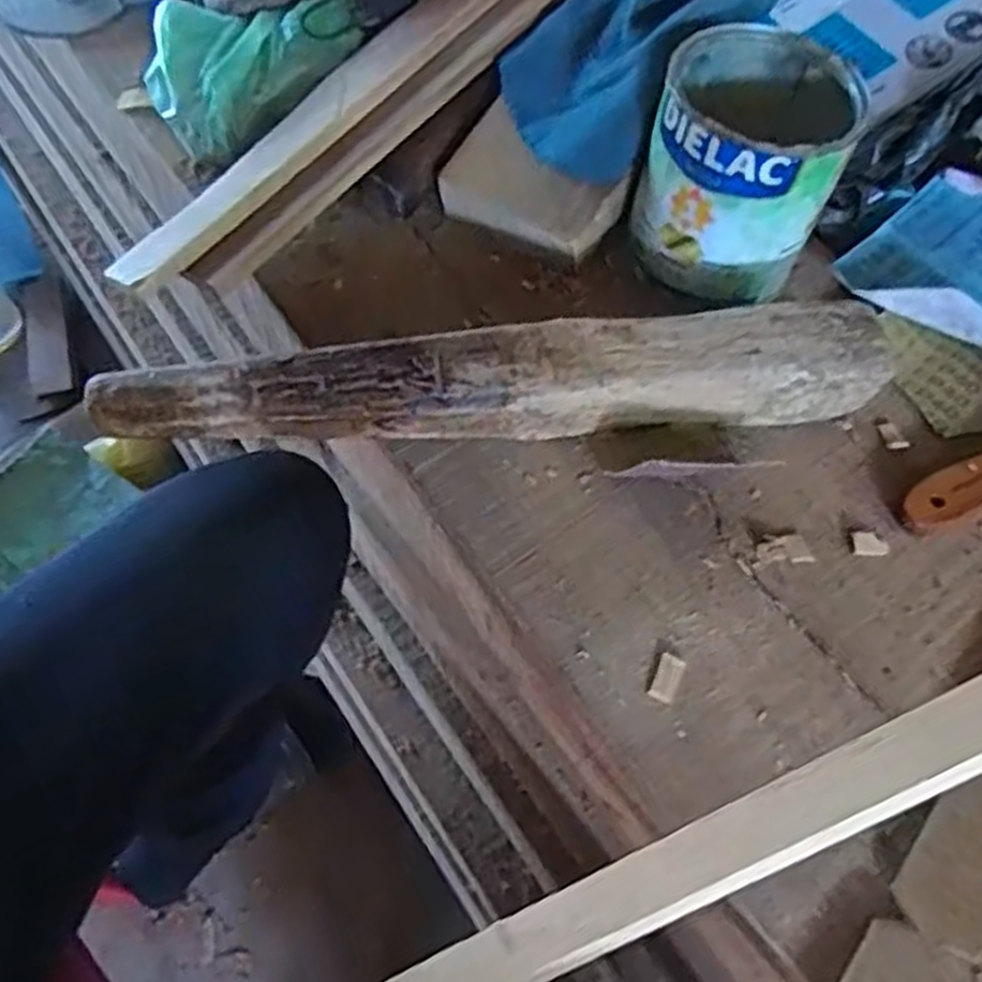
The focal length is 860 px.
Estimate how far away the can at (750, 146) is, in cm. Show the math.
Opposite edges: (783, 29), (714, 301)
Actual size ≈ 14.9 cm
Size in the image = √((783 − 714)² + (301 − 29)²) = 281 px
Depth = focal length × actual size ÷ size in the image = 860 × 14.9 ÷ 281 = 45.6 cm
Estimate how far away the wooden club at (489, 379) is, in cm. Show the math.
Opposite edges: (86, 405), (891, 359)
Actual size ≈ 38.7 cm
Size in the image = √((891 − 86)² + (405 − 359)²) = 806 px
Depth = focal length × actual size ÷ size in the image = 860 × 38.7 ÷ 806 = 41.3 cm
